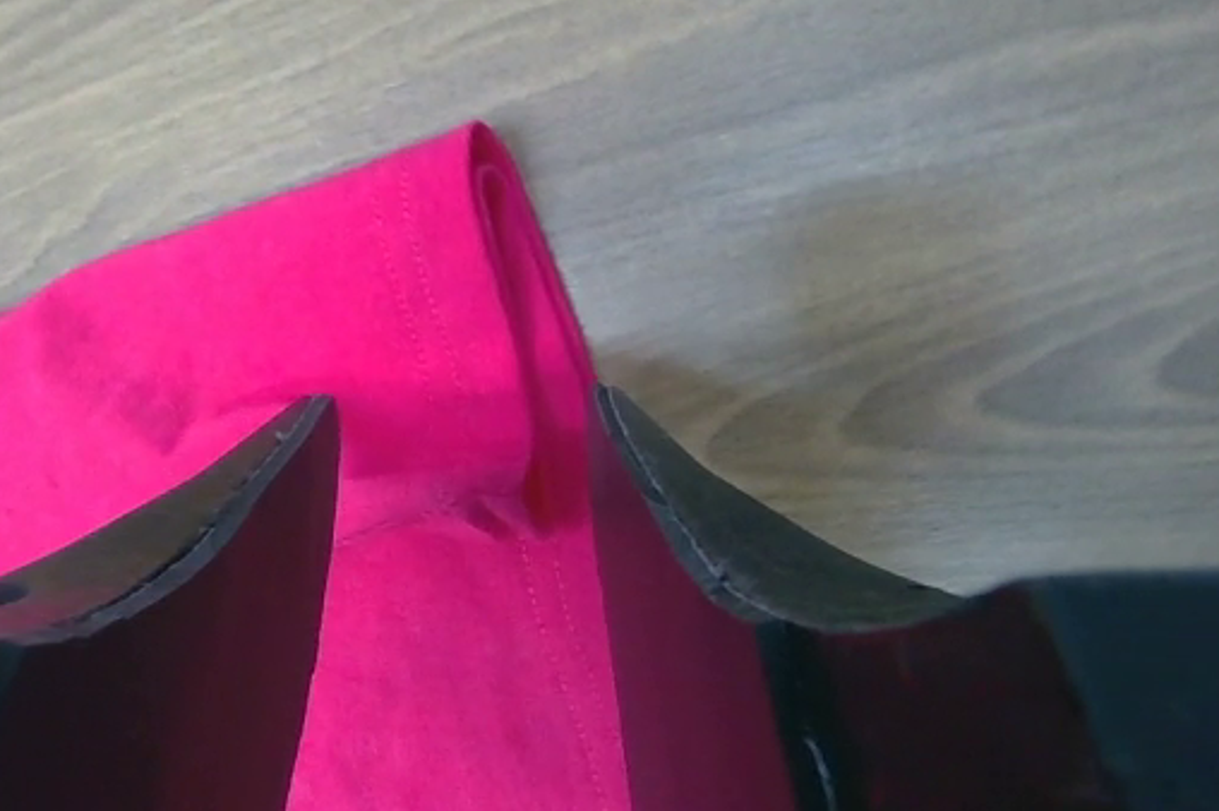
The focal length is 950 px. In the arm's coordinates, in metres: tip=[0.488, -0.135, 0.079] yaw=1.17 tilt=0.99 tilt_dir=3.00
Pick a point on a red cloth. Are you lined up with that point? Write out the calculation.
Red cloth: pixel (394, 289)
Going straight down, the gripper lands at: (536, 396)
Gap right in the picture ≈ -0.030 m
Gap up in the picture ≈ 0.021 m
Picture right, in the arm's axes = (cos(yaw), sin(yaw)) = (cos(1.17), sin(1.17)) = (0.390, 0.921)
Picture up, in the arm's axes = (-sin(yaw), cos(yaw)) = (-0.921, 0.390)
Move = gap right · picture right + gap up · picture up = -0.030 · (0.390, 0.921) + 0.021 · (-0.921, 0.390) = (-0.031, -0.019) m
Target = tip + move = (0.488, -0.135) + (-0.031, -0.019) = (0.457, -0.154) m
Distance to move = √((-0.031)² + (-0.019)²) = 0.036 m
Lined up (within 0.02 m)? 0.036 ≥ 0.02, so no
